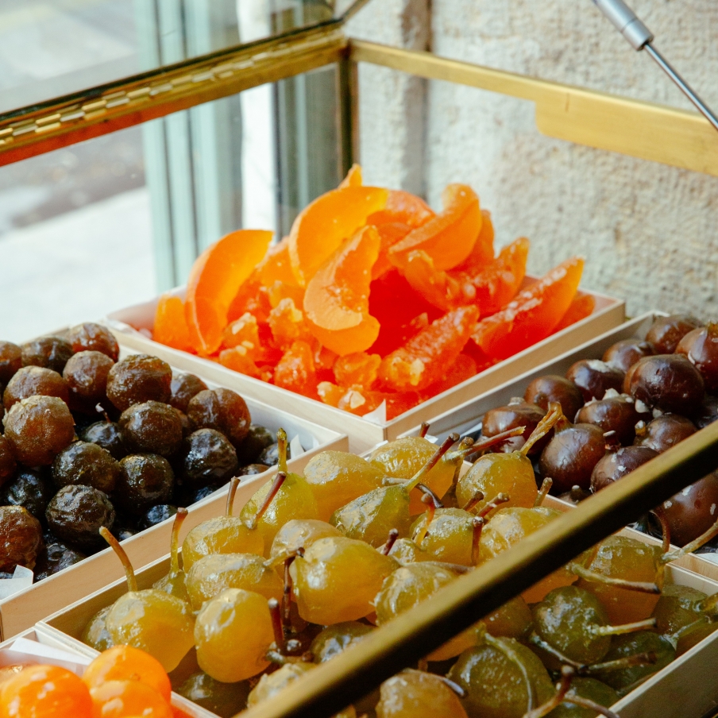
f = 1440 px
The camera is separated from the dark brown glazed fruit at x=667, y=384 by 686 millimetres.
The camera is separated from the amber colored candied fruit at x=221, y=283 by 821 millimetres.
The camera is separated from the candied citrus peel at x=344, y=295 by 773 millimetres.
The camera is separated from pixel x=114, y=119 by 802 millimetres.
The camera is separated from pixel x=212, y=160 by 1036 millimetres.
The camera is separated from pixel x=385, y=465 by 601 millimetres.
